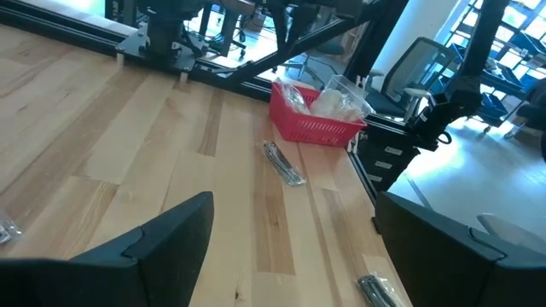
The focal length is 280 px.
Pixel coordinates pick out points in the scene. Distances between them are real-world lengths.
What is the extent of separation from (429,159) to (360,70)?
2868mm

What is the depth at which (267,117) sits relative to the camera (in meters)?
0.504

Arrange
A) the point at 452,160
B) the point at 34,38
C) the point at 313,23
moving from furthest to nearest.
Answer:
the point at 452,160 > the point at 34,38 > the point at 313,23

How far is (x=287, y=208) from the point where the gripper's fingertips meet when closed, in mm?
224

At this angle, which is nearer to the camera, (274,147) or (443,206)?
(274,147)

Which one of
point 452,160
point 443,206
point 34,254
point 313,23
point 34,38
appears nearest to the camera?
point 34,254

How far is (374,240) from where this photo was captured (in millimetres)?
337

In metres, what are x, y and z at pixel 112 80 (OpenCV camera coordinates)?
(-0.247, -0.115, 0.417)

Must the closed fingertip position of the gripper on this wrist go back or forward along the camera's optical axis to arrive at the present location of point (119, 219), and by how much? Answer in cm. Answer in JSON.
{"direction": "forward", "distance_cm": 13.2}

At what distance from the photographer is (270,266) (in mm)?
257

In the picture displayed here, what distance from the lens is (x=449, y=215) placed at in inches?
85.47

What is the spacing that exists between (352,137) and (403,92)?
240.1cm

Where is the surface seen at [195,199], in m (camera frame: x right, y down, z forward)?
(-0.027, 0.015, 0.094)

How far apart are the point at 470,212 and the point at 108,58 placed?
9.101 ft

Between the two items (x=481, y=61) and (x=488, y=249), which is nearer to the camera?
(x=488, y=249)

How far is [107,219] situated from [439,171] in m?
3.161

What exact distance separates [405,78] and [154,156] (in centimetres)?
270.1

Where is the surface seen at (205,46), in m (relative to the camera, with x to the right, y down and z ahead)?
(-0.147, -0.232, 0.583)

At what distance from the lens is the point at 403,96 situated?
8.262 feet

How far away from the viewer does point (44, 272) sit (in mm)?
35

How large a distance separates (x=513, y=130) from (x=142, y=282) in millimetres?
6030

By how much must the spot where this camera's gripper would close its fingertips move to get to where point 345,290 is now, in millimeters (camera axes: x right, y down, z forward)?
(57, 110, 155)

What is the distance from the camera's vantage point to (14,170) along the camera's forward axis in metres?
0.243

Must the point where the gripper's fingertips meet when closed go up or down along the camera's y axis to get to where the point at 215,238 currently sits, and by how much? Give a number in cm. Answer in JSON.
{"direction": "down", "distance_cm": 5.9}

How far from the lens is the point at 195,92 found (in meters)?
0.483

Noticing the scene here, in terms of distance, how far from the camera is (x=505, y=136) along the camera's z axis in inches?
195.11

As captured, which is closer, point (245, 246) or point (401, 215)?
point (401, 215)
